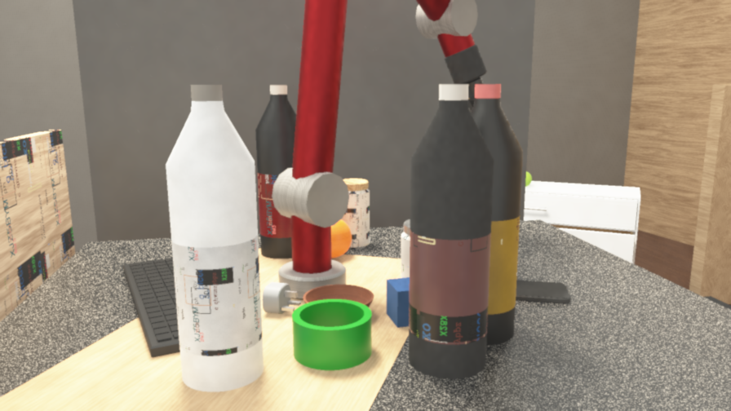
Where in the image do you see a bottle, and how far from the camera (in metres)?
(269, 167), 1.016 metres

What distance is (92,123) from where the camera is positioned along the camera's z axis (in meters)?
1.230

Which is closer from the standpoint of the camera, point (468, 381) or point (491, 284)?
point (468, 381)

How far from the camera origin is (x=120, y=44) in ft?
3.967

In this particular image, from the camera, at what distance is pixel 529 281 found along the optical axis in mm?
898

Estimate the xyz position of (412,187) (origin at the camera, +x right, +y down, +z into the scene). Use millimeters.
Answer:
(50, -19, 610)

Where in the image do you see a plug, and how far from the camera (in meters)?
(278, 298), 0.778 meters

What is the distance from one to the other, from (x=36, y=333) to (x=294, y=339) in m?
0.352

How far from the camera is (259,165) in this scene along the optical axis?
3.376ft

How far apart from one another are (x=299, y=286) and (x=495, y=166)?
0.348 metres

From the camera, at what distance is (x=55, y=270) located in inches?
41.99

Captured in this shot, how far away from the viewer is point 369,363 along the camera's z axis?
0.653 m

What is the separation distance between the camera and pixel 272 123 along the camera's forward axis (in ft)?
3.297

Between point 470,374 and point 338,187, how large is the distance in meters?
0.339

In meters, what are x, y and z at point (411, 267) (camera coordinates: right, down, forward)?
(0.050, 0.067, 0.627)

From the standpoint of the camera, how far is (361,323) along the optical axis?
644 millimetres

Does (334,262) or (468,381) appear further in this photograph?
(334,262)

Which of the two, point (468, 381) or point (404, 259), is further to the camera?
point (404, 259)

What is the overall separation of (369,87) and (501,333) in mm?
771
